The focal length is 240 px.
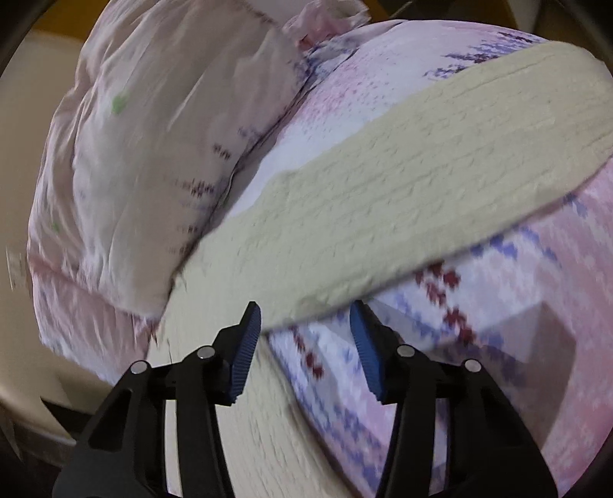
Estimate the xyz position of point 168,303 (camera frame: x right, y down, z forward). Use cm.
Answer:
(-24.0, 9.3, 35.6)

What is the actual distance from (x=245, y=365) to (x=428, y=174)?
13.4 centimetres

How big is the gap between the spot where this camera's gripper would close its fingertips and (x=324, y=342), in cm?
2.0

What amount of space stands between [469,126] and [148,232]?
13.49 inches

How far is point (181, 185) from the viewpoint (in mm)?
241

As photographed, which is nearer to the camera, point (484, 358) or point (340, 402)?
point (484, 358)

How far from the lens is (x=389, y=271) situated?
0.376 feet

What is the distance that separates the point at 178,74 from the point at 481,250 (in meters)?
0.288

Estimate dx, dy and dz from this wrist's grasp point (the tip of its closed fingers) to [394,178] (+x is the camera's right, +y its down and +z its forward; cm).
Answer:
(5.3, -8.0, 0.2)

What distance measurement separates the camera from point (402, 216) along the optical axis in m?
0.120

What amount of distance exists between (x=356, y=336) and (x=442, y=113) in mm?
147

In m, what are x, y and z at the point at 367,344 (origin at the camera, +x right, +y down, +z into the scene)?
(0.024, 0.037, 0.086)

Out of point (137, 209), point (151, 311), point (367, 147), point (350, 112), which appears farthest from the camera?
point (151, 311)

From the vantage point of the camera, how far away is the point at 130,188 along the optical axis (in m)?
0.210

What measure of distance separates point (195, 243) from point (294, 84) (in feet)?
0.838

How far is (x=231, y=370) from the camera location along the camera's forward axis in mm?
73

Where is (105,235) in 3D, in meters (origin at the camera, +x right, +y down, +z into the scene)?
(-0.276, -0.022, 0.237)

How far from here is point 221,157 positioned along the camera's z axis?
0.828 ft

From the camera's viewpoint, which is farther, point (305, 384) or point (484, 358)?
point (305, 384)

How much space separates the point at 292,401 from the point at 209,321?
0.456 ft

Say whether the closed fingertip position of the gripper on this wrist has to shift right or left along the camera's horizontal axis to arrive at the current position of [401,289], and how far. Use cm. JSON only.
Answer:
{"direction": "right", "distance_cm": 4.7}

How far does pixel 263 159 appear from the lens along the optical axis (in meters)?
0.282

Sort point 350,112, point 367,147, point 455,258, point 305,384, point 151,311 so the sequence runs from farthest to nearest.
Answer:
point 151,311 → point 350,112 → point 367,147 → point 305,384 → point 455,258

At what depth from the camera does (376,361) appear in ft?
0.241

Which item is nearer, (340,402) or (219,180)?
(340,402)

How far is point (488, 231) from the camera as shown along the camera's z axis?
84 mm

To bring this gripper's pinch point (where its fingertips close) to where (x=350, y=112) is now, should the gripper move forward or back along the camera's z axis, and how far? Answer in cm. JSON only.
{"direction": "forward", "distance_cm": 5.8}
